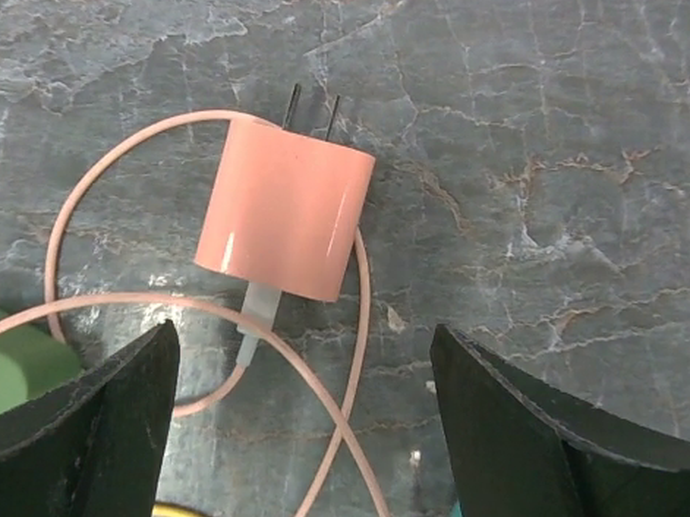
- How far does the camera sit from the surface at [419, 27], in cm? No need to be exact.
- 18 cm.
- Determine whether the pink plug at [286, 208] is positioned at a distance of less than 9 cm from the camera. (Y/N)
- N.
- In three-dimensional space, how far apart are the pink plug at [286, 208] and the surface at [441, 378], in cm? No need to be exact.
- 6 cm.
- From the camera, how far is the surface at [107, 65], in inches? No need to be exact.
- 7 in.
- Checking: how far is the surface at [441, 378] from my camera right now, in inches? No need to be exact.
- 6 in.
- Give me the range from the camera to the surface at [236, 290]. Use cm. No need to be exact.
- 18 cm.
